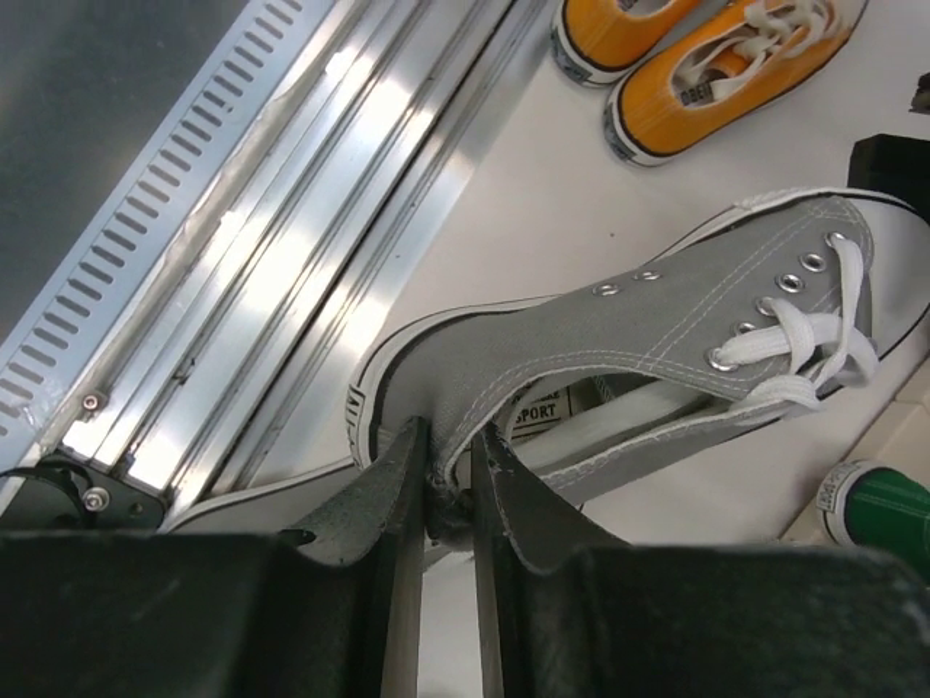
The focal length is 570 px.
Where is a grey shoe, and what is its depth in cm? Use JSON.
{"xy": [776, 306], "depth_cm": 15.6}
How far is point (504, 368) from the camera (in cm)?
14.0
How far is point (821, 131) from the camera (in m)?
0.455
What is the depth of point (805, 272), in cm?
17.1
